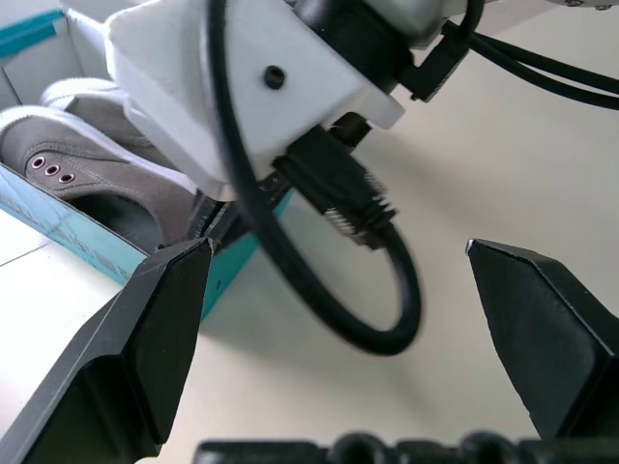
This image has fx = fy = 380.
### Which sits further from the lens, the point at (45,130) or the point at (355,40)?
point at (45,130)

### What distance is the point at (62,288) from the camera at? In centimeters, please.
22.2

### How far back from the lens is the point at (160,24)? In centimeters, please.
9.6

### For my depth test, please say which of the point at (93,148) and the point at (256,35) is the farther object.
point at (93,148)

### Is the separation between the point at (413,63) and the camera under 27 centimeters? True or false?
true

